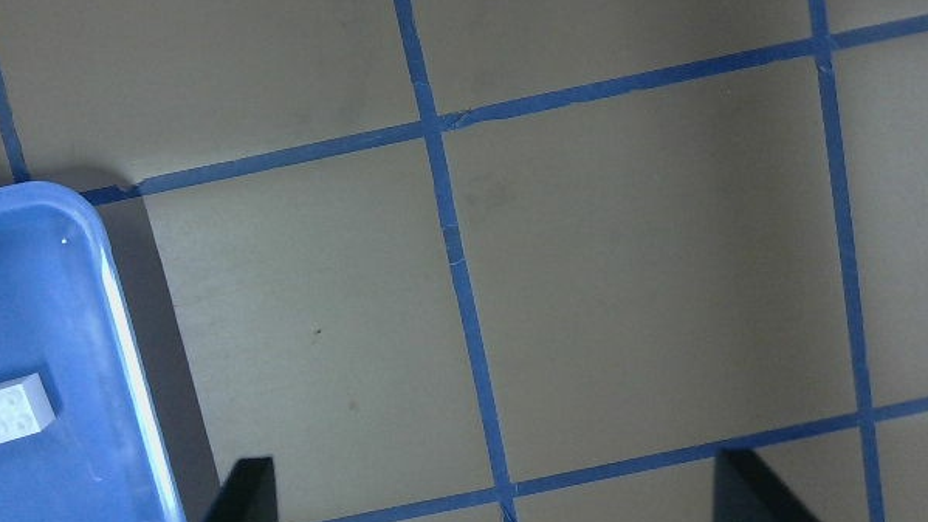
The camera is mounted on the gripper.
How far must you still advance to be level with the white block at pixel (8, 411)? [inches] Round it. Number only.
10

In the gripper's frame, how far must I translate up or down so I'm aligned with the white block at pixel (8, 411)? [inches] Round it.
down by 4

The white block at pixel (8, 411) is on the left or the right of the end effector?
left

